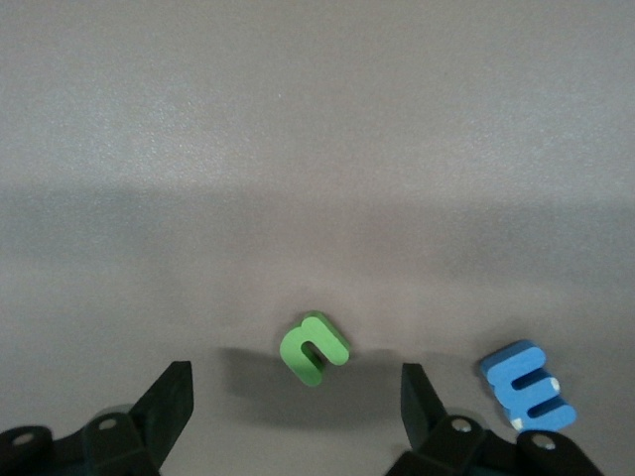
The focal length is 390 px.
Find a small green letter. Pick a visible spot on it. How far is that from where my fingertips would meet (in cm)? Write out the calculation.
Where the fingertips would meet: pixel (296, 387), depth ≈ 16.4 cm
Small green letter: pixel (316, 331), depth ≈ 15.4 cm
Forward = object depth − fingertip depth = 15.4 − 16.4 = -1.0 cm
Right of the fingertips ≈ 0.8 cm
Down from the fingertips ≈ -2.6 cm
Total distance = √(forward² + right² + down²) = √((-1.0)² + 0.8² + (-2.6)²) = 2.9 cm
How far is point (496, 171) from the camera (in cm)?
14.7
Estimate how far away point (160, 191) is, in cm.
15.7
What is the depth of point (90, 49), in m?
0.151
